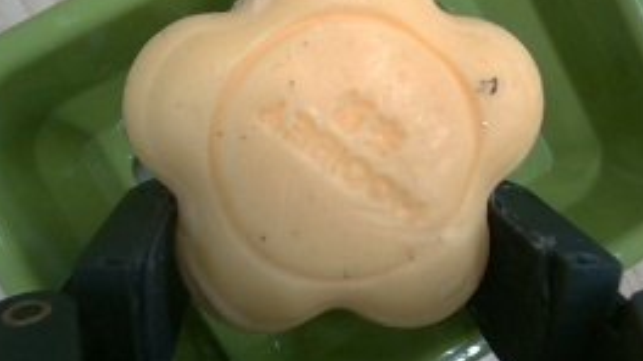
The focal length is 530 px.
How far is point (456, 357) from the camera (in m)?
0.09
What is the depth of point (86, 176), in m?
0.11
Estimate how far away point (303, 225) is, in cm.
6.7
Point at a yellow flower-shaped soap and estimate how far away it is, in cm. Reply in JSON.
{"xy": [332, 106], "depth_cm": 6.5}
